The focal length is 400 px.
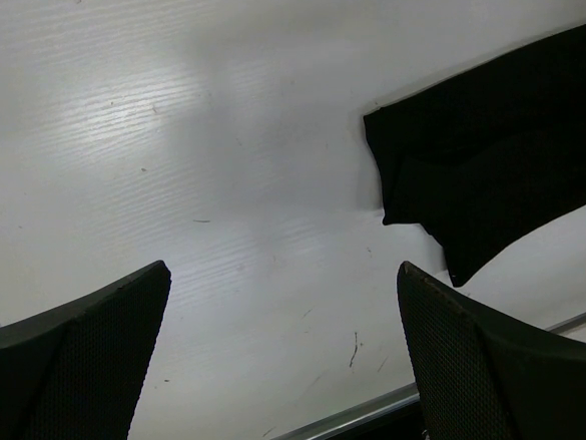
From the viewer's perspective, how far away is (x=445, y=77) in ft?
1.023

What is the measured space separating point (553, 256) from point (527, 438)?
1.301 ft

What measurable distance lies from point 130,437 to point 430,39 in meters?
0.430

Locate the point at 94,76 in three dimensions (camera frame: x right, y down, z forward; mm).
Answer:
(-133, -96, 264)

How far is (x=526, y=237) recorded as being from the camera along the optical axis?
1.243 feet

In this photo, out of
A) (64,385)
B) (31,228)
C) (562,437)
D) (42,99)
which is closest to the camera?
(562,437)

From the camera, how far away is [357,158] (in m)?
0.319

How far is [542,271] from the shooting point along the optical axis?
39.7 centimetres

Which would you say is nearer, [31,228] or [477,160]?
[31,228]

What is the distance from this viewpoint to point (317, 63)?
29.0 centimetres

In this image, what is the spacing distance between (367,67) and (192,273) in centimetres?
21.2

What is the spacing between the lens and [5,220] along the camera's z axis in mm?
281

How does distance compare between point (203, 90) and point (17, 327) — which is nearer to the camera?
point (17, 327)

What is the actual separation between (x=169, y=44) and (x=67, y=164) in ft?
0.364

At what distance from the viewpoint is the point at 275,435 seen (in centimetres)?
39.6

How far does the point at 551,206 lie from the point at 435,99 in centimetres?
16.6

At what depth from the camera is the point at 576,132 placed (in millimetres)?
347

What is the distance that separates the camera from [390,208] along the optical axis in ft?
1.102

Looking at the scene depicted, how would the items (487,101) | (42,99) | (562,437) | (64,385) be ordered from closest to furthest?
(562,437), (64,385), (42,99), (487,101)

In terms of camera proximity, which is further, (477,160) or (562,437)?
(477,160)

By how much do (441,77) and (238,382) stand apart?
0.319m

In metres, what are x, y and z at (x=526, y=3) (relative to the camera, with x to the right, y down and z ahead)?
(0.183, -0.170, 0.305)

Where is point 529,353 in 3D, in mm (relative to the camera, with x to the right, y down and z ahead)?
(39, 22, 64)
